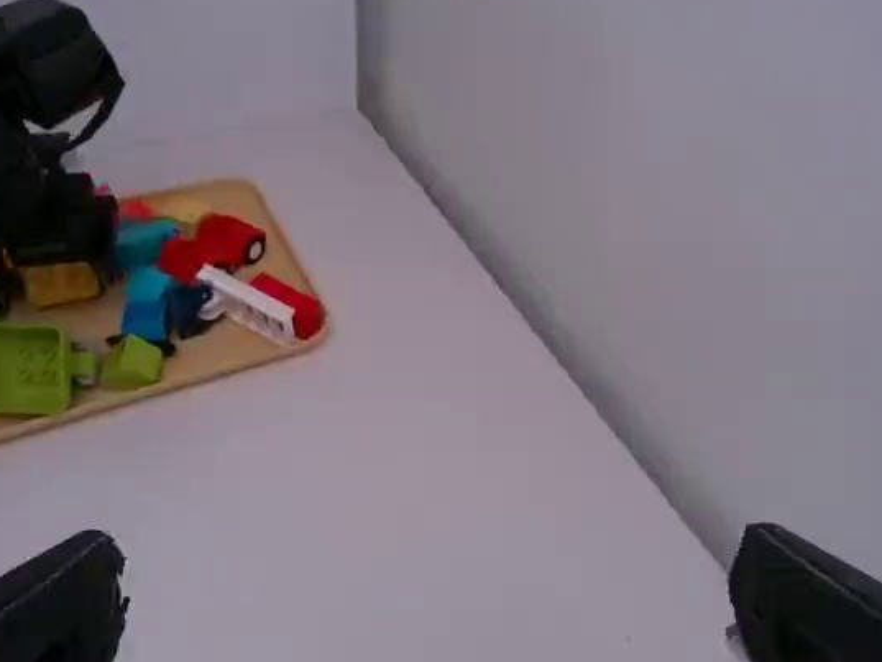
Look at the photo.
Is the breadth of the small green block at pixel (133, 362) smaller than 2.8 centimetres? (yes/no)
no
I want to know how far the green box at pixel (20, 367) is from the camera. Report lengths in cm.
47.1
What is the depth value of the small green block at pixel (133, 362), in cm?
48.7
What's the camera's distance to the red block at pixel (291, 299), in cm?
53.7
